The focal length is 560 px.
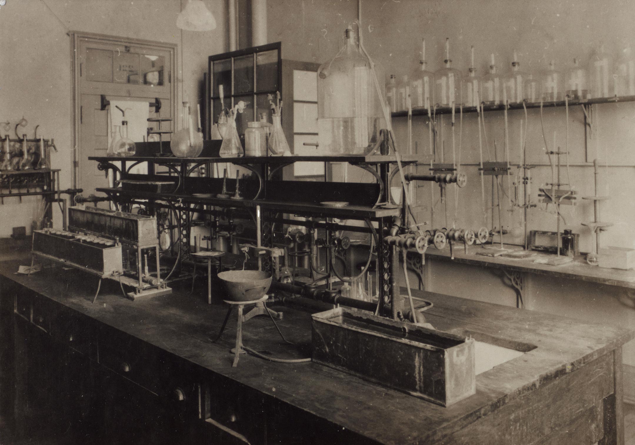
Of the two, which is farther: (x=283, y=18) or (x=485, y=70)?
(x=283, y=18)

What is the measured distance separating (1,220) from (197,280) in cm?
226

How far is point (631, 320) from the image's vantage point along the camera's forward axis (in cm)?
368

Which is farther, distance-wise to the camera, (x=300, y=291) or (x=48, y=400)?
(x=48, y=400)

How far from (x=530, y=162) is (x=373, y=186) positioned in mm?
2386

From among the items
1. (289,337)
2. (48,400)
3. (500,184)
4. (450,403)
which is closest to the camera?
(450,403)

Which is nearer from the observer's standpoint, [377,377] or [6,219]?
[377,377]

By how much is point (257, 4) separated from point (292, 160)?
3670mm

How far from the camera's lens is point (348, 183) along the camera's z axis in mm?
2580

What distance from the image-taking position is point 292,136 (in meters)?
5.44

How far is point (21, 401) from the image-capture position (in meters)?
3.73

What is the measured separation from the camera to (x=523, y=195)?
4.39 metres

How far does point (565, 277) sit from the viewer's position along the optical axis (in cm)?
355

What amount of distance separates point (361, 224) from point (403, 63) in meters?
1.58

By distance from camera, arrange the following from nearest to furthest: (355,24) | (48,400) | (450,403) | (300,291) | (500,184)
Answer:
(450,403), (300,291), (48,400), (500,184), (355,24)

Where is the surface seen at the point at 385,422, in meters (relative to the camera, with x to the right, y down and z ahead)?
(0.19, 0.56, 1.57)

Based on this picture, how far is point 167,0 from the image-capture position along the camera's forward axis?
5625 mm

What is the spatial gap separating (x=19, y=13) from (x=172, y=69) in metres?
1.48

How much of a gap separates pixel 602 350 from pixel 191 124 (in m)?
2.37

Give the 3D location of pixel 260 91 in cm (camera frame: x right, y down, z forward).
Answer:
(-56, -128, 547)

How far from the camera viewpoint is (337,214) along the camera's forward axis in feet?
7.95

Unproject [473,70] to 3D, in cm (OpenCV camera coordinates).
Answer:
(127, -124, 454)

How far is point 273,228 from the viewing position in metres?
3.19
